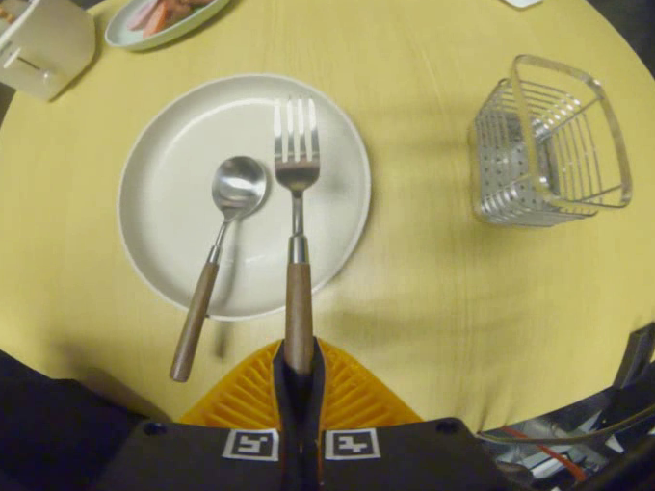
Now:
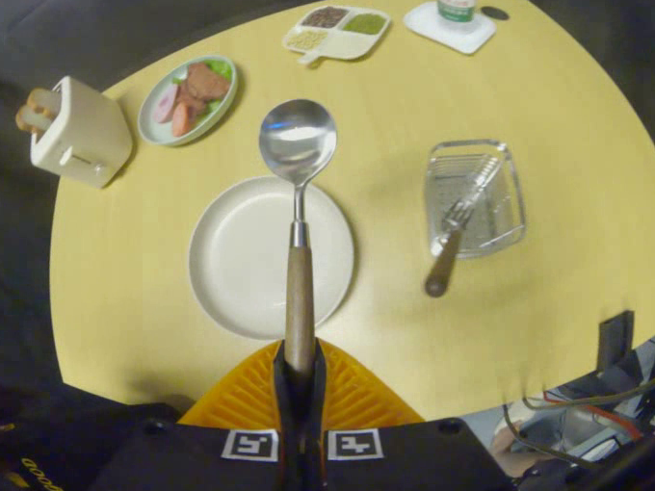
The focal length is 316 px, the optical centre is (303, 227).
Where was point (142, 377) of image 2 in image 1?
[61, 342]
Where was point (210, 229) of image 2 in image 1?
[156, 148]
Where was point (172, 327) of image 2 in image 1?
[93, 281]
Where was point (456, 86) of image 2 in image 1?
[502, 32]
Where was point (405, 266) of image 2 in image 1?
[429, 227]
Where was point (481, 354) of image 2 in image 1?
[507, 362]
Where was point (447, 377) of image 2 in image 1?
[460, 390]
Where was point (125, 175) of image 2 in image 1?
[78, 86]
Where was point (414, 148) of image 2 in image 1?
[453, 80]
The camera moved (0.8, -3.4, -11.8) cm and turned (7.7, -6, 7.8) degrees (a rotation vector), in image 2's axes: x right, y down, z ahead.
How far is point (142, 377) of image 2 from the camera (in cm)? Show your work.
Same point in image 1: (61, 342)
Lens distortion: too large to triangulate
Depth ≈ 39.1 cm
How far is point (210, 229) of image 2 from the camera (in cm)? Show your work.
Same point in image 1: (156, 148)
Lens distortion: too large to triangulate
Depth ≈ 39.7 cm
